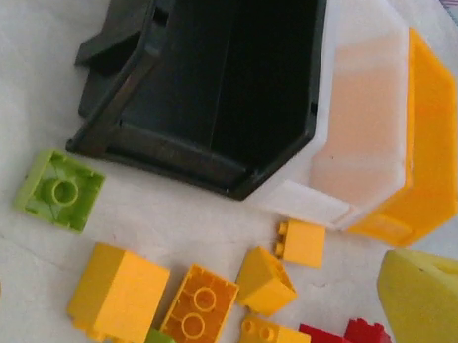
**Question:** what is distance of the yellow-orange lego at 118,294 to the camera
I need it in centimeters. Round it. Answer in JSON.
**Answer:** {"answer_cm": 19}

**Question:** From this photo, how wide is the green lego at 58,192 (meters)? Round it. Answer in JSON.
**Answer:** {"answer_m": 0.03}

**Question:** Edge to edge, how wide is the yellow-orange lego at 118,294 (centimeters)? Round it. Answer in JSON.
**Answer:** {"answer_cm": 4}

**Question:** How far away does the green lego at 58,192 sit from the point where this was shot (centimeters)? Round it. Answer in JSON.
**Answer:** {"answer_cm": 19}

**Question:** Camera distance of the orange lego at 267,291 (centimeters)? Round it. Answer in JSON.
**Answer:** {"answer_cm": 26}

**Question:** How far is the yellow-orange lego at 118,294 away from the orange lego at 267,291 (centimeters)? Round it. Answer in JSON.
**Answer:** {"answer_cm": 12}

